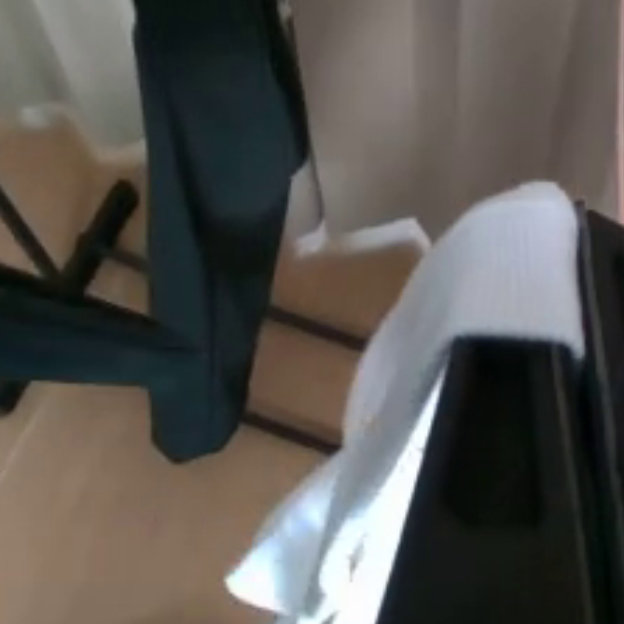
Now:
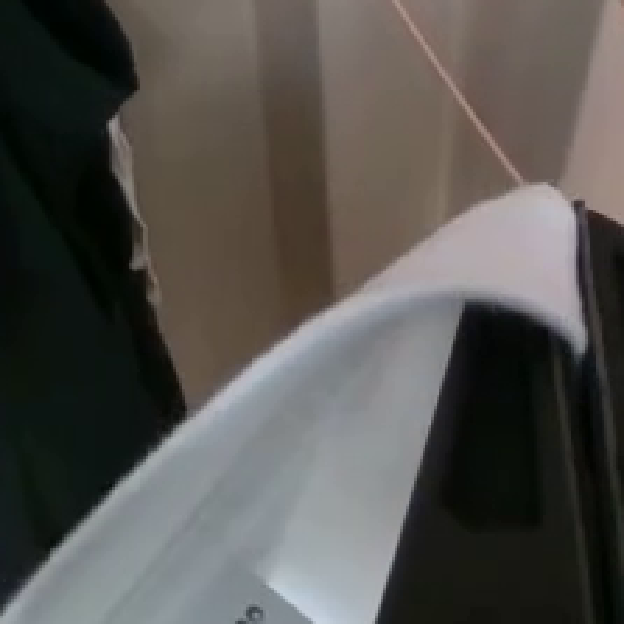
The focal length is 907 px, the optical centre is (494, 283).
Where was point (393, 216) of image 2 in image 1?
out of view
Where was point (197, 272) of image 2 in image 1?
out of view
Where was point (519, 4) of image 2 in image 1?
out of view
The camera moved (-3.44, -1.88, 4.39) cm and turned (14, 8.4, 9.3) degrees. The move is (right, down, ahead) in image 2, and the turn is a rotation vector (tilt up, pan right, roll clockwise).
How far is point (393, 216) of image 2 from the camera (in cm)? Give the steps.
Match in image 1: out of view, so can't triangulate
Depth: about 82.1 cm
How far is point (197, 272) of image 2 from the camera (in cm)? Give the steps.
Match in image 1: out of view, so can't triangulate
Depth: about 89.7 cm
